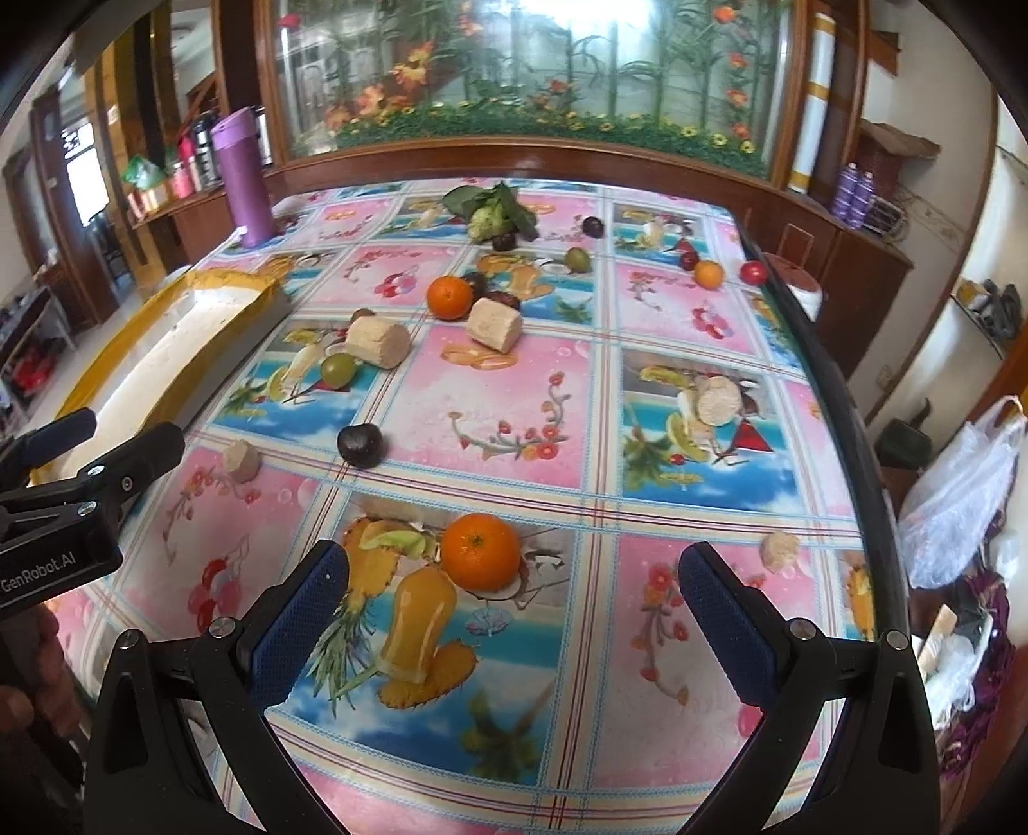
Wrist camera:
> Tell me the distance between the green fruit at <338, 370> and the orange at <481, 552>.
Roughly 16.2 centimetres.
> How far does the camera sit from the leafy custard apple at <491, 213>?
Roughly 38.2 centimetres.
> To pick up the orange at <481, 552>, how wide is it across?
Roughly 3.6 centimetres.
